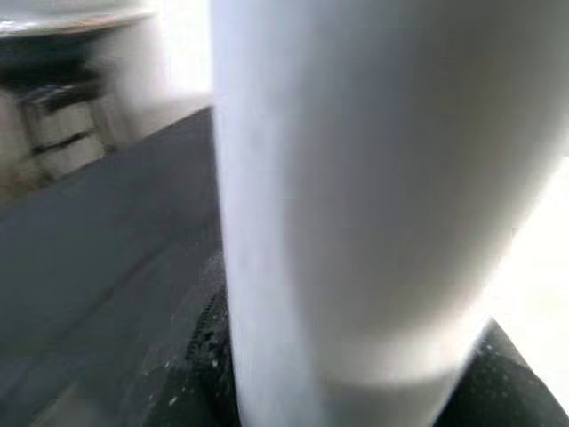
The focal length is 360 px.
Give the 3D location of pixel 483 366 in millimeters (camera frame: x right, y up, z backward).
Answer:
(36, -28, -65)

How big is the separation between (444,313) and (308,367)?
2.5cm

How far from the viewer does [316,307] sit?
60 millimetres

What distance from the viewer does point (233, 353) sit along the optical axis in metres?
0.07

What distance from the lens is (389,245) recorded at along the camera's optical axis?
55 millimetres

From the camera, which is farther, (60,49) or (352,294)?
(60,49)

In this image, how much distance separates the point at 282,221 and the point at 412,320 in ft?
0.09

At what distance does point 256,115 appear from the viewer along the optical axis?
6.1 cm

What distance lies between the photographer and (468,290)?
58 mm

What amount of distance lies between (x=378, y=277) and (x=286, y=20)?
0.129ft

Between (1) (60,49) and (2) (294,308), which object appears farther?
(1) (60,49)

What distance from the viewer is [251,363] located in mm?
66

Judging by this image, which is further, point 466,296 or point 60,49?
point 60,49

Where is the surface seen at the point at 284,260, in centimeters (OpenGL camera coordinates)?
(0.0, -0.8, -5.9)

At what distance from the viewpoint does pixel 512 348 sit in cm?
6.9

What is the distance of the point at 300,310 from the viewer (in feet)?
0.20

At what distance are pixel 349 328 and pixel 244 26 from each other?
0.06 m

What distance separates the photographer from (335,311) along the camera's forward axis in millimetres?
60

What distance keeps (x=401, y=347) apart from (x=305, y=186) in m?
0.03

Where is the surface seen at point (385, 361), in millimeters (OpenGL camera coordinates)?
(17, -26, -62)

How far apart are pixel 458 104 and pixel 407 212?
0.052 feet
